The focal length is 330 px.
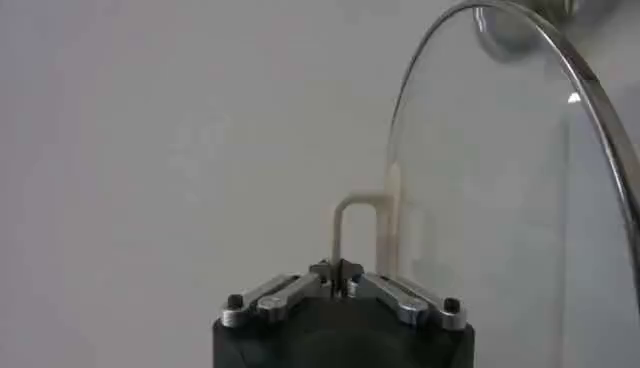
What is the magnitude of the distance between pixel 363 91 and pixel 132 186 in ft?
1.483

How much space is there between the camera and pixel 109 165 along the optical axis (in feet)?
1.981

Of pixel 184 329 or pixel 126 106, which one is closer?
pixel 126 106

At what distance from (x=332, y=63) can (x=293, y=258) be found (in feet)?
1.137

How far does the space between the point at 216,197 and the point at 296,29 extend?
0.323 m

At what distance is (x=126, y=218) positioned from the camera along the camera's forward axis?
620mm

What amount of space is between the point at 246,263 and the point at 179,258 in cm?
13.2

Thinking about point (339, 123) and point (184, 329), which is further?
point (184, 329)

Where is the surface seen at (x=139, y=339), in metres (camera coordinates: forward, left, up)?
(0.654, 0.356, -0.310)

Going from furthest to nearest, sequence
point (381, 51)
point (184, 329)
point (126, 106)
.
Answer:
point (184, 329)
point (126, 106)
point (381, 51)

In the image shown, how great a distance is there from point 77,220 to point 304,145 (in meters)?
0.464

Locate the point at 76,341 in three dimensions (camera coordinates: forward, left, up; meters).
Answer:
(0.663, 0.489, -0.318)

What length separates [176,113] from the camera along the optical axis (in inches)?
22.84

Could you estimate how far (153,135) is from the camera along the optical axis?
0.589m

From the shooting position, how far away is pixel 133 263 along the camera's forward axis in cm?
63.2

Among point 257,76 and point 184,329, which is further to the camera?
point 184,329

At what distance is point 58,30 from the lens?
57.4 cm

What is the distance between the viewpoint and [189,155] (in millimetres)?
591

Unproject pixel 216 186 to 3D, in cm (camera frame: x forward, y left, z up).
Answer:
(59.9, 18.4, -0.4)

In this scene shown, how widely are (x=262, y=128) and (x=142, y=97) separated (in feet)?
0.725

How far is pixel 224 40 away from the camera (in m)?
0.553

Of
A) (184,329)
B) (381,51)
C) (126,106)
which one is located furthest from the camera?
(184,329)

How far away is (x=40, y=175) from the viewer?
622 millimetres
